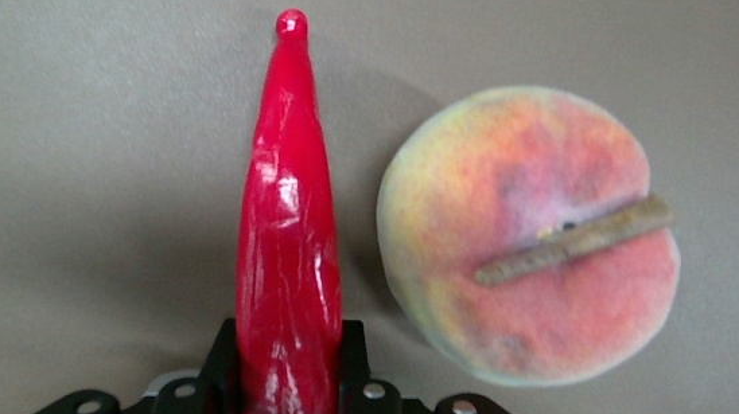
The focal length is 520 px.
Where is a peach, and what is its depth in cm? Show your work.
Pixel: (513, 164)
Edge pixels: (475, 96), (572, 381)
Size in pixels = √((572 - 475)² + (381 - 96)²) = 301 px
Physical size ≈ 7.4 cm
Distance = focal length × physical size / size in pixels = 520 × 7.4 / 301 = 12.8 cm
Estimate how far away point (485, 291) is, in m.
0.121
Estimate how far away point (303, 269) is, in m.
0.125
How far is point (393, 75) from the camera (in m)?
0.179
